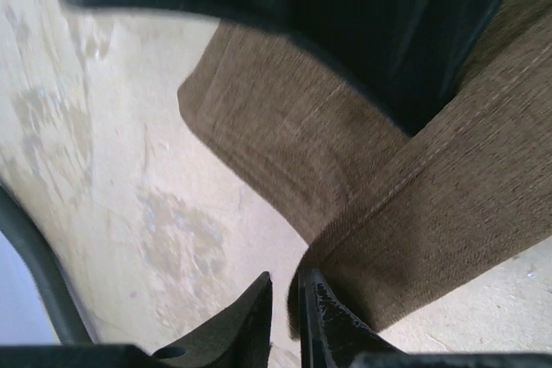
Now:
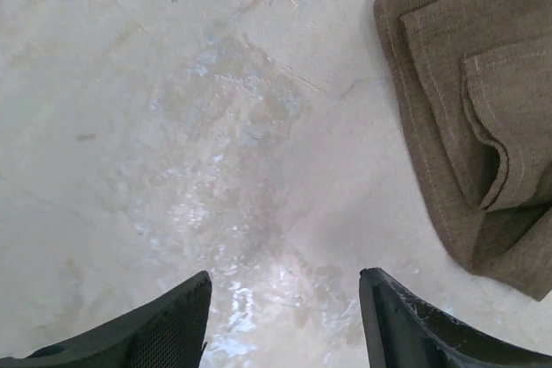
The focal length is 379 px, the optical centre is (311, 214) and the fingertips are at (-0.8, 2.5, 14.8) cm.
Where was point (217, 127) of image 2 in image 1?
[184, 266]
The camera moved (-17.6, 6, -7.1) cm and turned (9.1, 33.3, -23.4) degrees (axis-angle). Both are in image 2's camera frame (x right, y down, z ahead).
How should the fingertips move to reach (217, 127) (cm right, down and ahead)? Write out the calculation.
Same point in image 1: (184, 266)
Lens distortion: small
Without the rotation = (184, 266) rotated by (-9.1, -33.3, 23.4) degrees = (-213, 224)
Shift in x = -213 - 217 = -430 px
Pixels from centre = -213 - 311 = -524 px
Depth = (focal length · move right - pixels from centre · move ahead) / shift = (379 · (-17.6) - (-524) · (-7.1)) / (-430) = (-6670.4 - 3720.4) / (-430) = -10390.8 / (-430) = 24.2 cm
Right of the camera = (x - centre x) · depth / focal length = (217 - 311) · 24.2 / 379 = -6.0 cm
Down from the camera = (y - centre y) · depth / focal length = (127 - 214) · 24.2 / 379 = -5.6 cm
Offset = (right, down, depth) - fingertips = (-6.0, -5.6, 24.2) - (-0.8, 2.5, 14.8) = (-5.2, -8.1, 9.4) cm
Between the fingers? no
